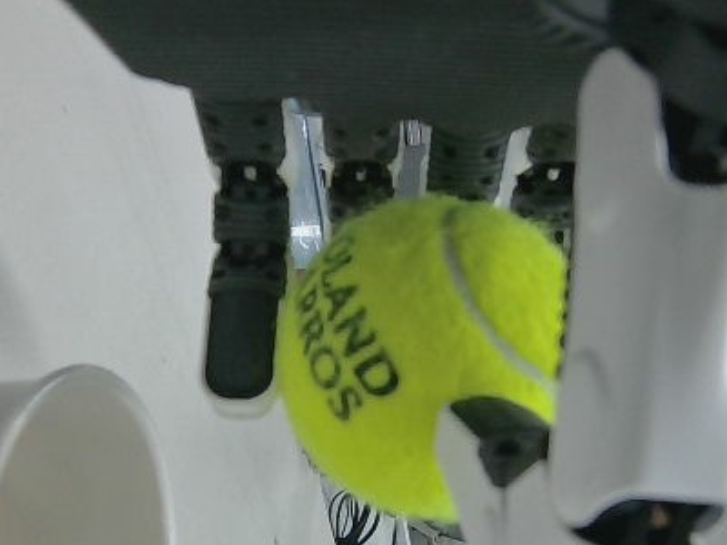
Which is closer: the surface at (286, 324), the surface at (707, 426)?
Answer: The surface at (707, 426), I think.
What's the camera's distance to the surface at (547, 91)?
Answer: 10.1 cm, roughly.
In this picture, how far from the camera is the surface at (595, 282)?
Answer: That's 8.1 cm.
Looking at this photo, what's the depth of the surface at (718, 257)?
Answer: It's roughly 7.6 cm from the lens.
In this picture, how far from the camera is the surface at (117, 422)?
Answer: It's 22.8 cm away.
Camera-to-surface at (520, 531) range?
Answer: I'd estimate 9.2 cm.
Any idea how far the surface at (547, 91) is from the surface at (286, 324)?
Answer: Straight line: 6.4 cm.
